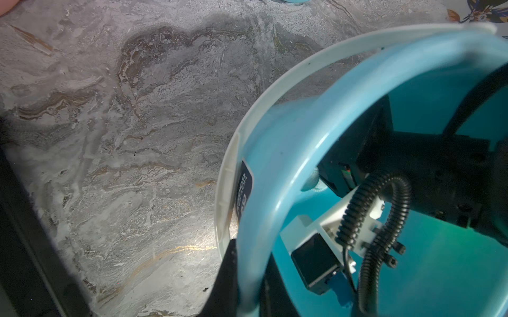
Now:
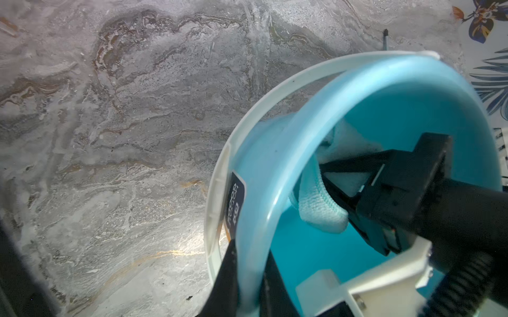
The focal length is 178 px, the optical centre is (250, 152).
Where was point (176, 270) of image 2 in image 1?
[193, 263]
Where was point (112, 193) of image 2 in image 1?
[135, 193]
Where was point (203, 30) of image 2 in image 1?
[214, 43]
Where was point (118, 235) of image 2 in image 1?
[141, 231]
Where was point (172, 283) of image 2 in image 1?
[189, 276]
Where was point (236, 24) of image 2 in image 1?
[244, 36]
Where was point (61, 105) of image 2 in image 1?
[90, 115]
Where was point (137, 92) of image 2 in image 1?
[156, 101]
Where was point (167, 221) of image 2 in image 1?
[184, 219]
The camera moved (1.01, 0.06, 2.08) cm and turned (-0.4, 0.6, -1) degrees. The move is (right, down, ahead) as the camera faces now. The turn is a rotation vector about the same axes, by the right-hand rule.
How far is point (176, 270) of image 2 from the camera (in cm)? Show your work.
In image 1: (193, 263)
Lens distortion: small, but non-square pixels can throw off triangulation
Depth by eye ≈ 23.0 cm
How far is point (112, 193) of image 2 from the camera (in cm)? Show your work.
In image 1: (135, 193)
Lens distortion: small
Without the rotation = (135, 193) rotated by (0.4, -0.6, 1) degrees = (132, 190)
Shift in x = 132 - 112 = 20 px
Pixels from centre = 132 - 250 = -118 px
Depth = (focal length · move right - pixels from centre · move ahead) / shift = (178 · 1.01 - (-118) · 2.08) / 20 = (179.78 - (-245.44)) / 20 = 425.22 / 20 = 21.3 cm
